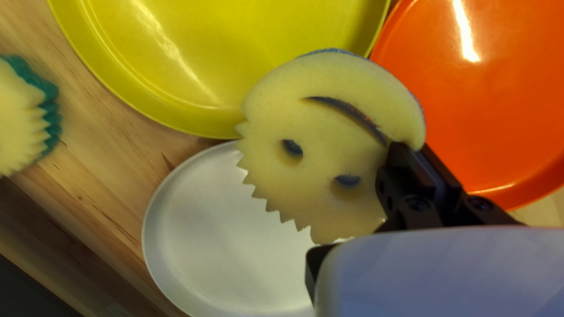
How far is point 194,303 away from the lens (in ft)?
1.191

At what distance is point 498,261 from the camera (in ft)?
0.230

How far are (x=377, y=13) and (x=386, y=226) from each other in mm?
196

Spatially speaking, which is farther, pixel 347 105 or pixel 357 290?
pixel 347 105

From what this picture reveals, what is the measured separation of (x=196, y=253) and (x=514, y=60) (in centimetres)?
36.2

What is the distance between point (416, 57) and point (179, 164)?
0.238 m

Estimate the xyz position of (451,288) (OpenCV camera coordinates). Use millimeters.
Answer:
(35, 25, 65)

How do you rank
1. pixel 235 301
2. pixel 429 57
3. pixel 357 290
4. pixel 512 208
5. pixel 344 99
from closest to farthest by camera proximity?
pixel 357 290, pixel 344 99, pixel 429 57, pixel 512 208, pixel 235 301

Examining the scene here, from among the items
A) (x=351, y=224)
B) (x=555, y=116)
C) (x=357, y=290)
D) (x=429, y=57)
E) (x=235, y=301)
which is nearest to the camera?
(x=357, y=290)

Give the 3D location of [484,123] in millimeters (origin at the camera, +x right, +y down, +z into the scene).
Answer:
(195, -42, 301)

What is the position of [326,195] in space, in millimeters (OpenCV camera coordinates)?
(24, 16, 171)

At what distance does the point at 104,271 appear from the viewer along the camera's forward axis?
1.168 feet

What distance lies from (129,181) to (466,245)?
307 mm

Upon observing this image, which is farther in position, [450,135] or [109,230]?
[109,230]

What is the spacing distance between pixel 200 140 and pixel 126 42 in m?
0.100

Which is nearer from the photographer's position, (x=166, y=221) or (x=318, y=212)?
(x=318, y=212)

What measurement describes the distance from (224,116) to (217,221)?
11.6cm

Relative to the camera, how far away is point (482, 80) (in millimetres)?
284

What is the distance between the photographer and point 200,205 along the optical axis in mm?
322

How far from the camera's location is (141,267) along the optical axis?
35.6 centimetres

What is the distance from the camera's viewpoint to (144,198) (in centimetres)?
32.0

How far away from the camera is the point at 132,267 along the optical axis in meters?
0.355

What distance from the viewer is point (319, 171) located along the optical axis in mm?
164
